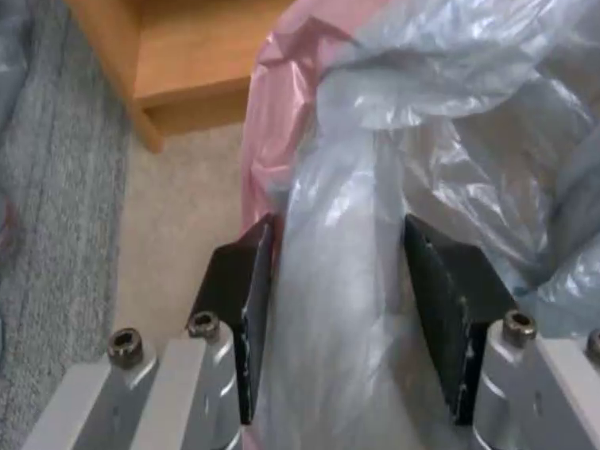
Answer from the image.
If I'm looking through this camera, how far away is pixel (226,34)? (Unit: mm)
It's roughly 424 mm from the lens.
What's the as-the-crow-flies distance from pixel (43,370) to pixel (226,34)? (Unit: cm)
It's about 32 cm.
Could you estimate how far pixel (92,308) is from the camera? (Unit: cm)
The depth is 41 cm.
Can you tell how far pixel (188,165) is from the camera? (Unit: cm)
Roughly 45 cm.
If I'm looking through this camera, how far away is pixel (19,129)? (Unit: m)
About 0.50 m from the camera.
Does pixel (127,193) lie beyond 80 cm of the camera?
No.
